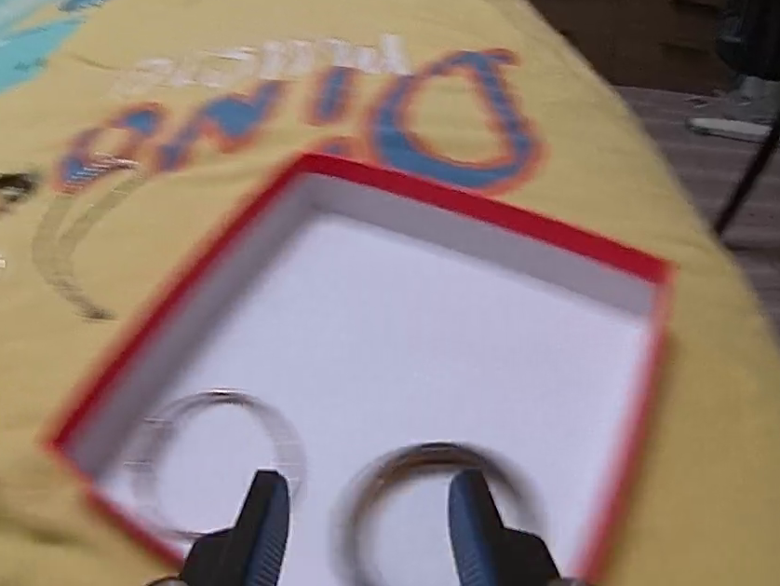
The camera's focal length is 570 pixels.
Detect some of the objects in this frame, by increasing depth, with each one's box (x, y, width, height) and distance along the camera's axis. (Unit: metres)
- silver bangle: [124, 389, 182, 152]; 0.245 m
- silver necklace: [33, 159, 114, 161]; 0.329 m

